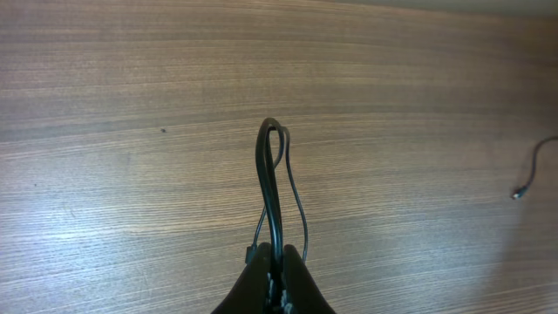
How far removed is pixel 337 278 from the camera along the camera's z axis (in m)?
0.339

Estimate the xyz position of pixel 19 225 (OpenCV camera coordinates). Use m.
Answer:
(-0.275, 0.071, 0.296)

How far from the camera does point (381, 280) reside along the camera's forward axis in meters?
0.348

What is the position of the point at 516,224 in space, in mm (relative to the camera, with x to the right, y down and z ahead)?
(352, 99, 415)

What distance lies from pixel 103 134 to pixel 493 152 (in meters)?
0.576

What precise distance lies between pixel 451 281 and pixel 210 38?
1.569 feet

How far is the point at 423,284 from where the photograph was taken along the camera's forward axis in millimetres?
356

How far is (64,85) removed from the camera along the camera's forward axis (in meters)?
0.360

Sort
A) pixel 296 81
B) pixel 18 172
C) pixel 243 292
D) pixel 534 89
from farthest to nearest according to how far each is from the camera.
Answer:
pixel 534 89, pixel 296 81, pixel 18 172, pixel 243 292

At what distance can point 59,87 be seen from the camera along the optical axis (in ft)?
1.174

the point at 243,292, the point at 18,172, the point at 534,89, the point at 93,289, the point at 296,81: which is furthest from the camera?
the point at 534,89

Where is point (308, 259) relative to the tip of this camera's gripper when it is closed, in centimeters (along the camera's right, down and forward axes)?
(3.5, 8.9, 24.5)

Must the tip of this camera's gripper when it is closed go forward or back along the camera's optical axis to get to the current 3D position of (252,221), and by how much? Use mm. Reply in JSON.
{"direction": "forward", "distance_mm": 248}

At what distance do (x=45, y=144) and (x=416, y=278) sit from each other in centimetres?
48.1

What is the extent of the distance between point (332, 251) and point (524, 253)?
0.951ft

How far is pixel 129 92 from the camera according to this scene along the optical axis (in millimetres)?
373

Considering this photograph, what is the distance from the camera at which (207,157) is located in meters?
0.362

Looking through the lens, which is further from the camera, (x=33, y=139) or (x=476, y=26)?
(x=476, y=26)

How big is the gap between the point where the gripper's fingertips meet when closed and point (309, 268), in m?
0.263

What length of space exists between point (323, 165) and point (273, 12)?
27.6cm

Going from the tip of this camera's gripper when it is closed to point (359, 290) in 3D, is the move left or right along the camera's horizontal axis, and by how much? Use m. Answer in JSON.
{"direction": "right", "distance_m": 0.097}

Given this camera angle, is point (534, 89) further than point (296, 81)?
Yes

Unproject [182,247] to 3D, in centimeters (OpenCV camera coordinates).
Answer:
(-10.9, 10.1, 31.9)

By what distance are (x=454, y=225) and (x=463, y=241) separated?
0.023 m

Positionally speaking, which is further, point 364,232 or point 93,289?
point 364,232

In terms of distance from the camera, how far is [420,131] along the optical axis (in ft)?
1.450

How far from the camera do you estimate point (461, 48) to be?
53.1 centimetres
